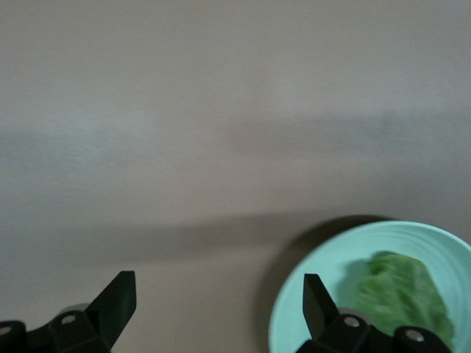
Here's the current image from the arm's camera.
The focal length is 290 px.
Input: Current distance from fingertips to the lettuce @ (x=398, y=296)? Measure in cm. Roughly is fine.
Output: 18 cm
